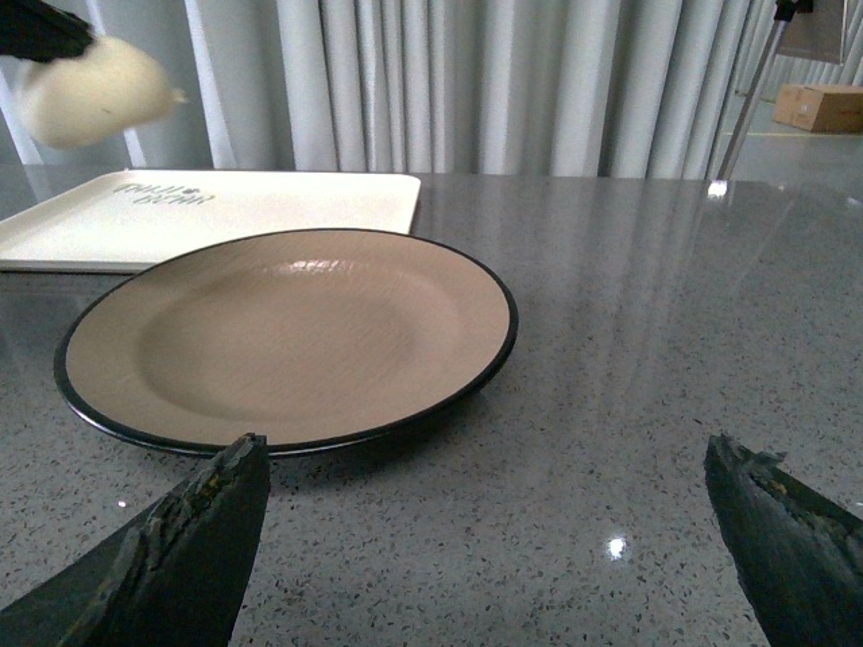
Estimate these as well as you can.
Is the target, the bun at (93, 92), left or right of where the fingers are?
left

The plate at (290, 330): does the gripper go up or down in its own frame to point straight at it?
down

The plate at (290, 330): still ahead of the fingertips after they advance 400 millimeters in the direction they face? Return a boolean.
False

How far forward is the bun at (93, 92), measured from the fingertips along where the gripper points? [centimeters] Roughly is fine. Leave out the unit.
21

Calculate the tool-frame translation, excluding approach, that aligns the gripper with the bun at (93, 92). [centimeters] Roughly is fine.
left by 18, up by 4

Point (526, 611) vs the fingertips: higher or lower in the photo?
Lower

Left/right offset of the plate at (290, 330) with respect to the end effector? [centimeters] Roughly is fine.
left by 9

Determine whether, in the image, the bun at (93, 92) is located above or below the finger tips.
Above

